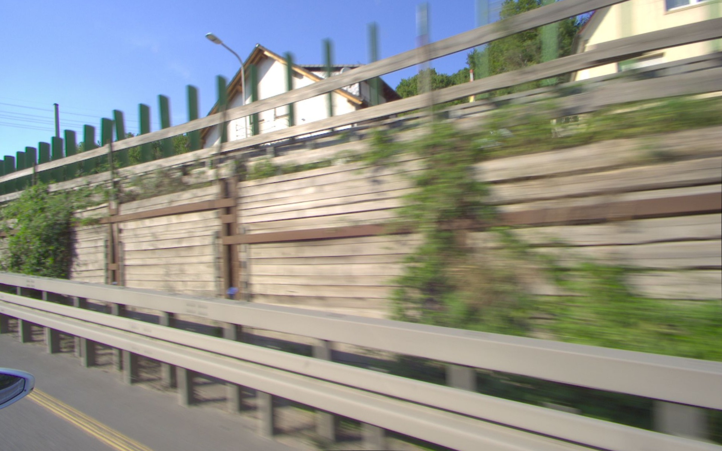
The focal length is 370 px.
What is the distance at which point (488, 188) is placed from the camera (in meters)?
3.03

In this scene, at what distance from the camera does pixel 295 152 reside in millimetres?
5291

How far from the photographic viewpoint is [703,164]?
235cm

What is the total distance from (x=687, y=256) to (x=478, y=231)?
4.42 feet

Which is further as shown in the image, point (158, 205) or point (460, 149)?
point (158, 205)

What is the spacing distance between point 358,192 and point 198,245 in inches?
104

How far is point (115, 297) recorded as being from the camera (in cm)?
411

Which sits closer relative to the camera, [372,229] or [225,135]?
[372,229]

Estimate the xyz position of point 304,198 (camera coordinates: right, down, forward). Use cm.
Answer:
(-63, -36, 408)

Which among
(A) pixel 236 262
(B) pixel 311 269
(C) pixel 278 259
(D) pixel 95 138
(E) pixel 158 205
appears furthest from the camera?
(D) pixel 95 138

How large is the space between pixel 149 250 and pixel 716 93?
6.62 m

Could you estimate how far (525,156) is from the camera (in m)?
2.97

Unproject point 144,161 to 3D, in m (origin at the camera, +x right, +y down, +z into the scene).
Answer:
(-3.93, -1.23, 6.68)

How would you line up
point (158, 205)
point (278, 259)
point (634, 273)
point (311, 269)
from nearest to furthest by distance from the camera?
point (634, 273) < point (311, 269) < point (278, 259) < point (158, 205)

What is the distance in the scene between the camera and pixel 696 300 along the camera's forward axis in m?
2.36

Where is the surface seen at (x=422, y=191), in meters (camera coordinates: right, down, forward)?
(0.56, -0.36, 3.41)

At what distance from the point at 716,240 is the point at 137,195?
23.5ft

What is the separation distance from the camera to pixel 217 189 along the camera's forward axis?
16.0 ft

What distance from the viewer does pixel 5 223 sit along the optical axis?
828 centimetres

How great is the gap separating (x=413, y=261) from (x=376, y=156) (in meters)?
1.09

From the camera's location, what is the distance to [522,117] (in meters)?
2.93

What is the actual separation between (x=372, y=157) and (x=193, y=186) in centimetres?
324
